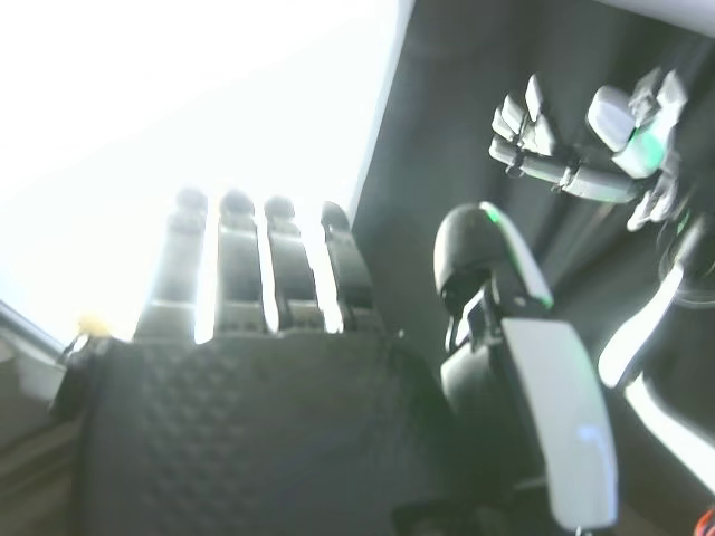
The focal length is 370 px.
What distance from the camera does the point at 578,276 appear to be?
40.56 inches

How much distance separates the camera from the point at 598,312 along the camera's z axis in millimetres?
1008

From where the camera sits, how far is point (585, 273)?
101.2cm
